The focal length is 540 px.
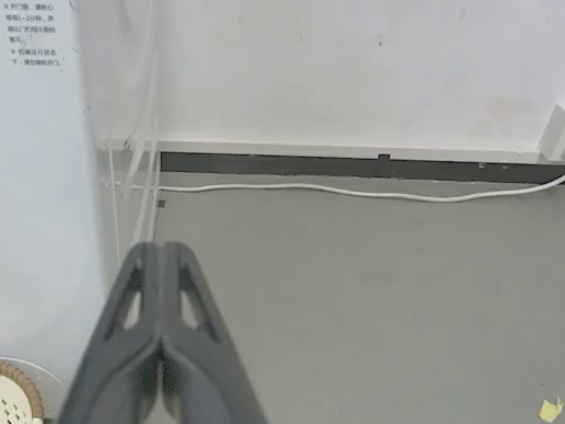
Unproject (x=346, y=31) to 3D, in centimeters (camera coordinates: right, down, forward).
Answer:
(9.2, -27.6, 86.9)

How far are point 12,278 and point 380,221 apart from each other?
0.66 meters

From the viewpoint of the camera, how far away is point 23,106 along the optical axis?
321mm

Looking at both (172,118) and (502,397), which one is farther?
(172,118)

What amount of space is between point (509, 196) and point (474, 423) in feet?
1.59

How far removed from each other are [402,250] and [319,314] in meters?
0.20

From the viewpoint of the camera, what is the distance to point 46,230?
0.38 m

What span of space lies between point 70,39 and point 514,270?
2.573ft

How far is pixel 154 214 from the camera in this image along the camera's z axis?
0.86 metres

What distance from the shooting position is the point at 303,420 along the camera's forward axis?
0.65 meters

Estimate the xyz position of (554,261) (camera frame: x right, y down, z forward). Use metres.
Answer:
(0.405, 0.076, 0.934)

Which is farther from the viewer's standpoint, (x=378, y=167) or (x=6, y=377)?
(x=378, y=167)

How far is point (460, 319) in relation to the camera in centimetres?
81.3

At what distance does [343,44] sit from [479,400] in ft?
1.75

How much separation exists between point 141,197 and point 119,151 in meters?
0.19

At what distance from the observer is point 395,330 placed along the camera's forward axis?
2.566ft

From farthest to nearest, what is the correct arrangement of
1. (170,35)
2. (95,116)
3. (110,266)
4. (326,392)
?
(170,35) → (326,392) → (110,266) → (95,116)

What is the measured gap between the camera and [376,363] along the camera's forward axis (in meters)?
0.73

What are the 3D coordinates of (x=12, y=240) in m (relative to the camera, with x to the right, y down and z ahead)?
(-0.210, 0.021, 0.388)

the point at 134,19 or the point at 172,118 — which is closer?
the point at 134,19

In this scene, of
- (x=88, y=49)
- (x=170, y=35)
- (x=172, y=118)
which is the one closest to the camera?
(x=88, y=49)

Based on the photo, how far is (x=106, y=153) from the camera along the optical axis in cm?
39.3

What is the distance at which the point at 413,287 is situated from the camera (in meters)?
0.85
